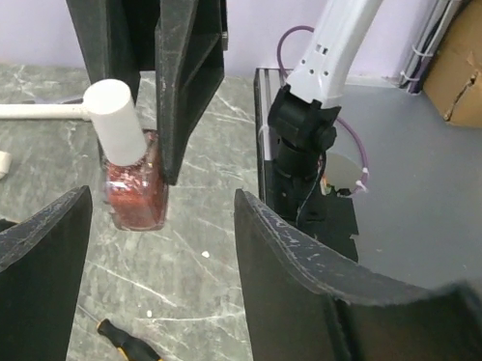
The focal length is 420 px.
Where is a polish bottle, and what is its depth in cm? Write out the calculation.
Pixel: (136, 189)
Edge pixels: (103, 161), (157, 148)
Apparent span = sqrt((157 - 103)^2 + (161 - 148)^2) = 56 px
Real span: about 2.2 cm
Distance = focal length * real span / apparent span = 420 * 2.2 / 56 = 16.5 cm
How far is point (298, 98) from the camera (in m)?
0.543
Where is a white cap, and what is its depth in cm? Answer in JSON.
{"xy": [107, 96], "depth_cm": 13.9}
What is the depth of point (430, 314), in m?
0.039
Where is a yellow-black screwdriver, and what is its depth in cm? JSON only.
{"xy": [139, 353], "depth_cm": 43.4}
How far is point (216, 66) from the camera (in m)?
0.219
